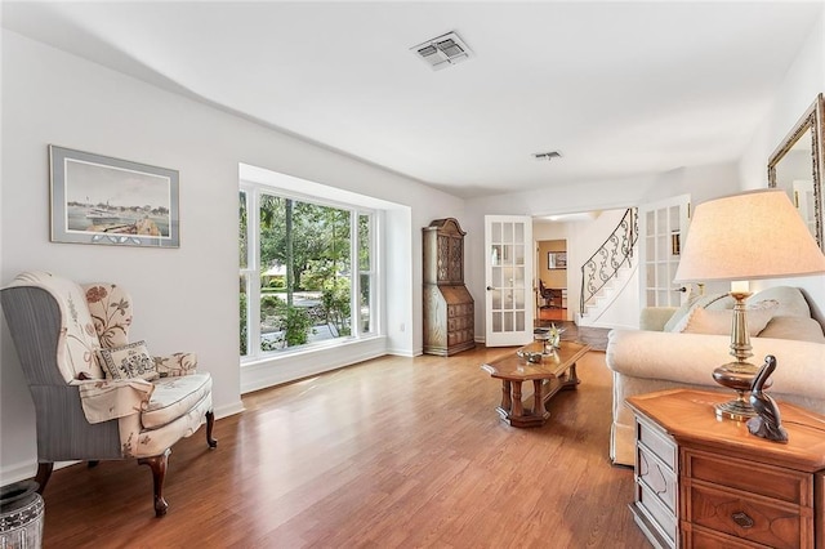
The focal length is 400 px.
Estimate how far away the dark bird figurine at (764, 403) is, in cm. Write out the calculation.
Edges: (768, 354), (780, 443)
Physical size ≈ 30.1 cm
Apparent size = √((780 - 768)² + (443 - 354)²) = 90 px
Distance from the camera = focal length × physical size / apparent size = 400 × 30.1 / 90 = 133.8 cm
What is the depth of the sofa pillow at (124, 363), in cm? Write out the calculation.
Edges: (99, 361), (155, 361)
Physical size ≈ 33.5 cm
Apparent size = 155 - 99 = 56 px
Distance from the camera = focal length × physical size / apparent size = 400 × 33.5 / 56 = 239.3 cm
